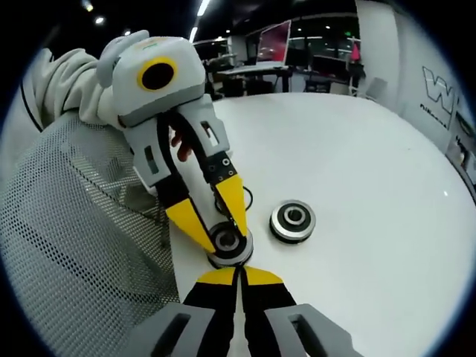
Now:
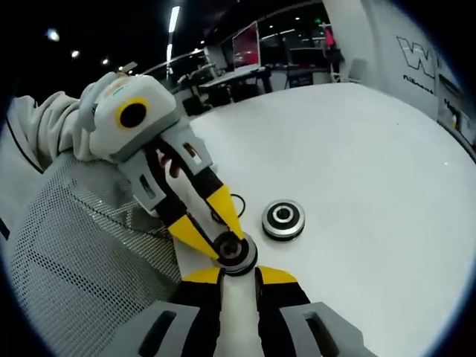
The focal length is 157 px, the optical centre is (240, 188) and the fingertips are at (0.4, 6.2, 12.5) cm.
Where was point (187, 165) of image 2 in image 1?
[202, 145]
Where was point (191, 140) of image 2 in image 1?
[211, 120]
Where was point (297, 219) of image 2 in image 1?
[307, 223]
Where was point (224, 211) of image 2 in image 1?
[232, 202]
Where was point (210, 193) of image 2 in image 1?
[221, 179]
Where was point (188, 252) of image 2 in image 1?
[183, 240]
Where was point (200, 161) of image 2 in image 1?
[216, 143]
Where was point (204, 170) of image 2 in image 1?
[219, 154]
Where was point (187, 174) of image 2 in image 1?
[197, 155]
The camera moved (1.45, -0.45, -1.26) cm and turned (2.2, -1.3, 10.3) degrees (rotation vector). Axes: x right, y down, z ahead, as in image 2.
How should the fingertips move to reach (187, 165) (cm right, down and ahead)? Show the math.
Match in image 1: (202, 145)
Lens distortion: small
Without the rotation = (202, 145) rotated by (-2.2, 1.3, -10.3) degrees = (200, 159)
Shift in x = 200 - 187 = 13 px
Pixels from centre = 200 - 240 = -40 px
Depth = (focal length · move right - pixels from centre · move ahead) / shift = (157 · 1.45 - (-40) · (-1.26)) / 13 = (227.65 - 50.4) / 13 = 177.25 / 13 = 13.6 cm
Right of the camera ≈ -4.8 cm
Down from the camera ≈ -2.1 cm
Offset = (right, down, depth) - fingertips = (-4.8, -2.1, 13.6) - (0.4, 6.2, 12.5) = (-5.2, -8.3, 1.1) cm
If I closed now, would that point be between the fingertips? no
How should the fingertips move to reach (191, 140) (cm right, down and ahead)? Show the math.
Match in image 1: (211, 120)
Lens distortion: small
Without the rotation = (211, 120) rotated by (-2.2, 1.3, -10.3) degrees = (204, 133)
Shift in x = 204 - 191 = 13 px
Pixels from centre = 204 - 240 = -36 px
Depth = (focal length · move right - pixels from centre · move ahead) / shift = (157 · 1.45 - (-36) · (-1.26)) / 13 = (227.65 - 45.36) / 13 = 182.29 / 13 = 14.0 cm
Right of the camera ≈ -4.7 cm
Down from the camera ≈ -4.6 cm
Offset = (right, down, depth) - fingertips = (-4.7, -4.6, 14.0) - (0.4, 6.2, 12.5) = (-5.1, -10.8, 1.5) cm
If I closed now, would that point be between the fingertips? no
